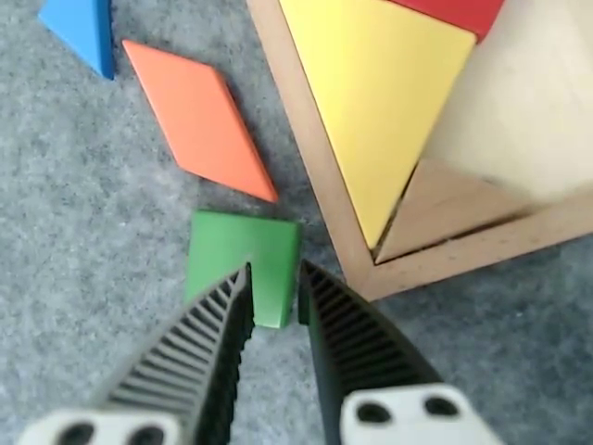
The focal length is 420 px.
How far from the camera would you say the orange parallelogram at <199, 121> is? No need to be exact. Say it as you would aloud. Fourteen centimetres
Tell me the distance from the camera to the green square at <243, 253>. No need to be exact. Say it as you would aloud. Fourteen centimetres
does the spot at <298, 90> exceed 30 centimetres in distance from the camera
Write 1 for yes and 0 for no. 0
